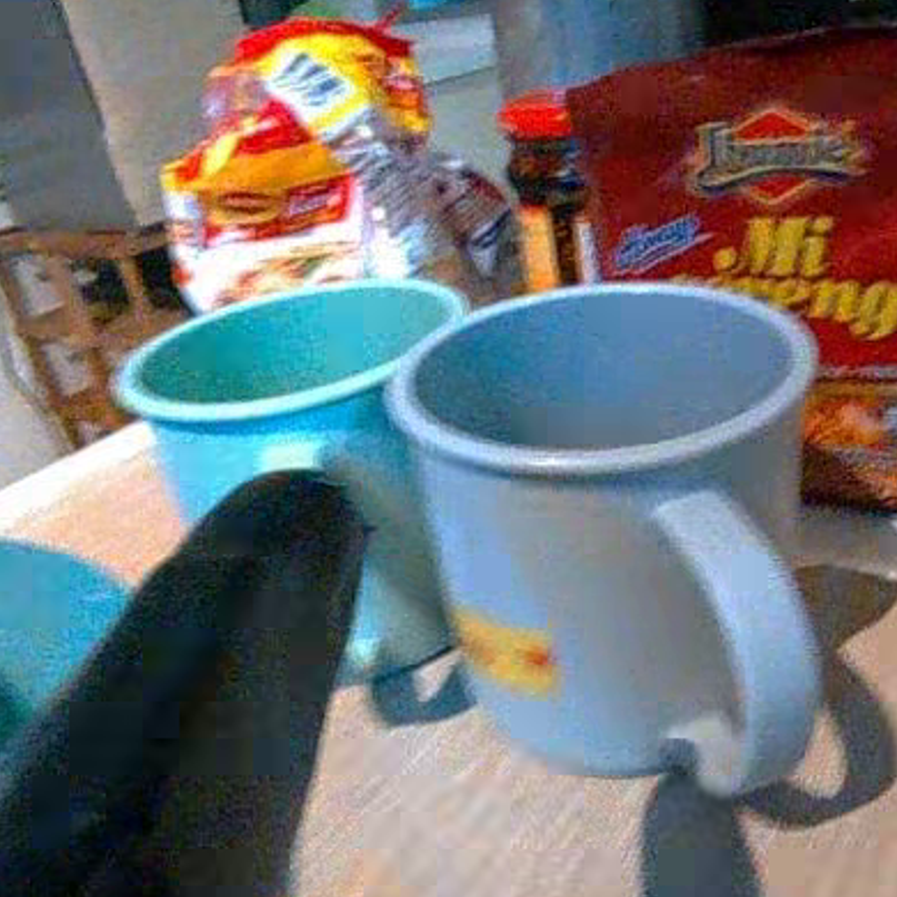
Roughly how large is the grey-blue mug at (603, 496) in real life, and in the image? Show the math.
Actual size ≈ 10.6 cm
Endpoints: (599, 287), (610, 774)
Size in the image = √((610 − 599)² + (774 − 287)²) = 487 px
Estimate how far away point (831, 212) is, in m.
0.23
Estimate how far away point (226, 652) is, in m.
0.07
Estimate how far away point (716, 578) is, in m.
0.14
